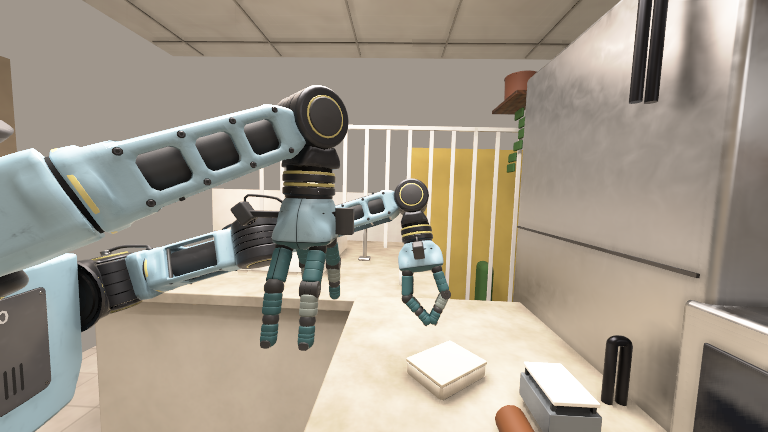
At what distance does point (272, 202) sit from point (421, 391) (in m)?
2.634

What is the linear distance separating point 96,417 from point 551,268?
2.557 m

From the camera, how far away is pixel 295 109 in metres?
0.284

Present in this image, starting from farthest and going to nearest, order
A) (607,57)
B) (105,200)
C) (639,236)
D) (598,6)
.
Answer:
(598,6), (607,57), (639,236), (105,200)

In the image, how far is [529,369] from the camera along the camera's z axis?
587 mm

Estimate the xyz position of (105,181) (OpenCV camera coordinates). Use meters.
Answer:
(-0.191, -0.024, 0.194)

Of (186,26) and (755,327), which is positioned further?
(186,26)

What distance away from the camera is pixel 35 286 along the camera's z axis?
0.376 metres

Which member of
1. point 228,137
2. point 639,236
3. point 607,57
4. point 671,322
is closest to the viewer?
point 228,137

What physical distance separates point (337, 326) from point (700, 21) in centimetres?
134.2

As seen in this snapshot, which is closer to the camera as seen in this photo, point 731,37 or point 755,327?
point 755,327

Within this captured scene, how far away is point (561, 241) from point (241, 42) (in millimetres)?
3013

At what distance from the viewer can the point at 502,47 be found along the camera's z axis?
257.9 cm

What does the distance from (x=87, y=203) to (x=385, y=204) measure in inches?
15.83

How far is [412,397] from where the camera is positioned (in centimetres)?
62.1

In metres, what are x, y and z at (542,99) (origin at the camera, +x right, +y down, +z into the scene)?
(0.593, -0.436, 1.063)

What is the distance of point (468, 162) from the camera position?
2.746m

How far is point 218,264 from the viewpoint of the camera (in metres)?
0.508

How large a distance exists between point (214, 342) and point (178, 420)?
42.0 centimetres

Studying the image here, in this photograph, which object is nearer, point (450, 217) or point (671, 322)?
point (671, 322)

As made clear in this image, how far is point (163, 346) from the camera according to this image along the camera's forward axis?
4.179 ft

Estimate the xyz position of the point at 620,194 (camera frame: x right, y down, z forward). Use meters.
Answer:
(0.566, -0.051, 0.680)

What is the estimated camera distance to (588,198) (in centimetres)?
79.2
